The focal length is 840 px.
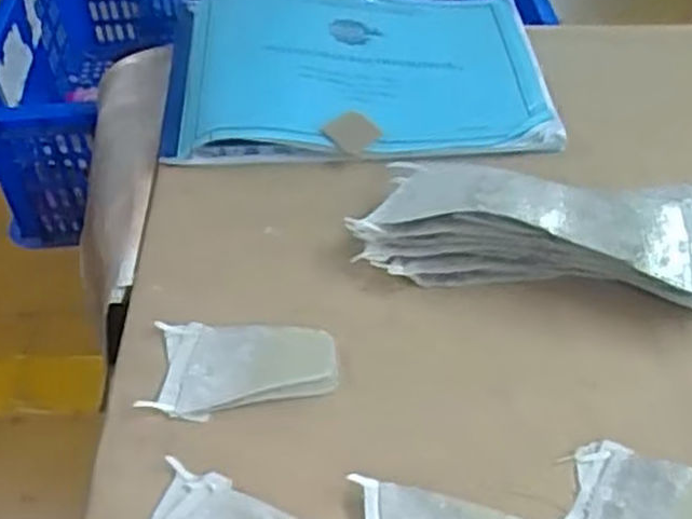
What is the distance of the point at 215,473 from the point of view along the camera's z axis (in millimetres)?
432

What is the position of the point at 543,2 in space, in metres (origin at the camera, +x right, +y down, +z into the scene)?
(0.210, -0.273, 0.871)

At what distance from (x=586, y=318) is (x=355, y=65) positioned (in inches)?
10.79

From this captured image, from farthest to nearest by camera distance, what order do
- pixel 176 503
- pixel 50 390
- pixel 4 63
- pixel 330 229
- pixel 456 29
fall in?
pixel 50 390 > pixel 4 63 > pixel 456 29 > pixel 330 229 > pixel 176 503

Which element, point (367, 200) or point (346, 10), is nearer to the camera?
point (367, 200)

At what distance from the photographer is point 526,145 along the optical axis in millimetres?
584

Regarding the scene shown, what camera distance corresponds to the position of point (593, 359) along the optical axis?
1.555ft

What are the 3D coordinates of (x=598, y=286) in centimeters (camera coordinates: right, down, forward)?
(15.3, 1.6, 50.8)

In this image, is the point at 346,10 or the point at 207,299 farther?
the point at 346,10

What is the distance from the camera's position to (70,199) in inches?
33.51

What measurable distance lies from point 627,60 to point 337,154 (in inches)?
10.35

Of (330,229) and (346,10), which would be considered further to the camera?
(346,10)

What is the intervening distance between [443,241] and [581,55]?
26.2 centimetres

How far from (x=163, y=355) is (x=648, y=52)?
45.8 cm

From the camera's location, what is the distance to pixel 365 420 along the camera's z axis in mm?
456

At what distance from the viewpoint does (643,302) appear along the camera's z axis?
1.632 ft

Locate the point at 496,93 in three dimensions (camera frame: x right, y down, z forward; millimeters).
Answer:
(111, -123, 613)

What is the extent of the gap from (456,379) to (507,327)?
0.048 metres

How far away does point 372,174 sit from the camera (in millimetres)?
556

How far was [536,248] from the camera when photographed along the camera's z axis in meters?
0.495

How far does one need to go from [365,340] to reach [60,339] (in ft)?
3.142

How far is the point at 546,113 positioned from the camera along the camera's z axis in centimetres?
58.8

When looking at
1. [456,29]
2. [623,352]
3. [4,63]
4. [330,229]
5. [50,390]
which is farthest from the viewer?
[50,390]
